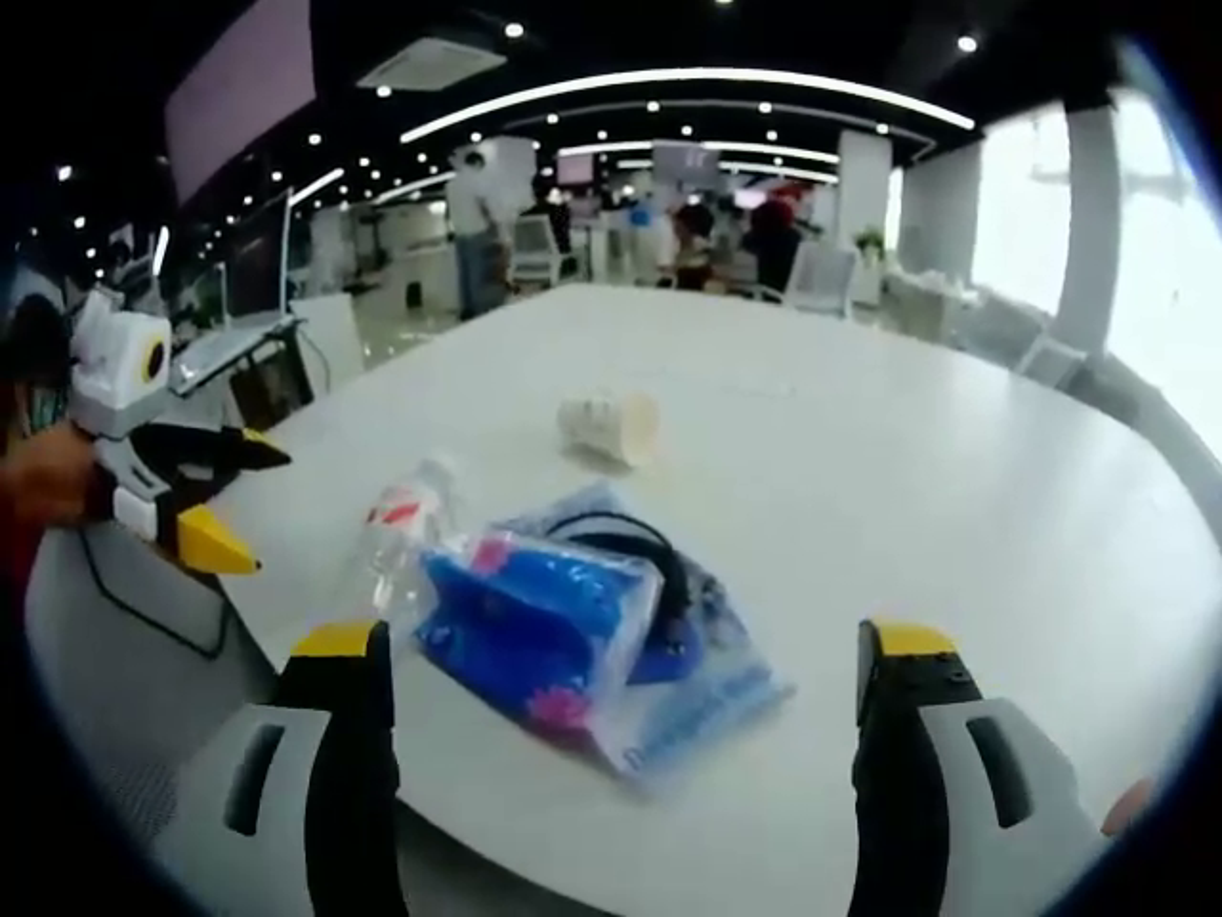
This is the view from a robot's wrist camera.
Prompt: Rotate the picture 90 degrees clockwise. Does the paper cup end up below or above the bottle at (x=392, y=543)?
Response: below

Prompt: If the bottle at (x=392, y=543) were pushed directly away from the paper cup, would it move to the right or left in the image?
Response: left

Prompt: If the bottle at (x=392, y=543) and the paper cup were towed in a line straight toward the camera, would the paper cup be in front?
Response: no

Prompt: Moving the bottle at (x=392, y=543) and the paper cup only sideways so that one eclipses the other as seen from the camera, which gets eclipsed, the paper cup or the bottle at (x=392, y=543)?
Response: the paper cup

